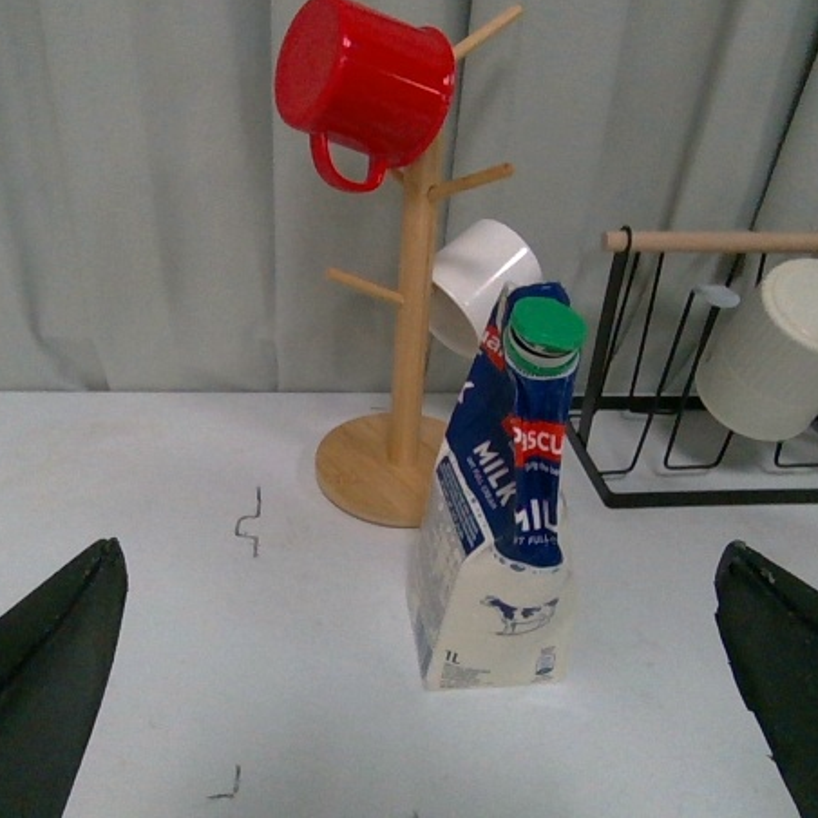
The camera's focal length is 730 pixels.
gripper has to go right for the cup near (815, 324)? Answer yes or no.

Yes.

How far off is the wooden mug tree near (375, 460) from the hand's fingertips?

42.6 centimeters.

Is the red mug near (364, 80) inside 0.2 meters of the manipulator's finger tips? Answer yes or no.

No.

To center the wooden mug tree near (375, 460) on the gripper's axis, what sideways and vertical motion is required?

Right by 1.6 centimeters / down by 23.5 centimeters.

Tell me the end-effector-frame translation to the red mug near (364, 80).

Right by 0.3 centimeters / up by 2.7 centimeters / forward by 29.7 centimeters.

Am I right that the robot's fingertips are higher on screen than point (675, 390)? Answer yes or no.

No.

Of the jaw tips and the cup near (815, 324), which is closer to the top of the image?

The cup near (815, 324).

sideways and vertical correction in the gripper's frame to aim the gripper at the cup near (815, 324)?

Right by 26.4 centimeters / down by 10.2 centimeters.

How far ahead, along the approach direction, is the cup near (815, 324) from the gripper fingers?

29.9 centimeters.

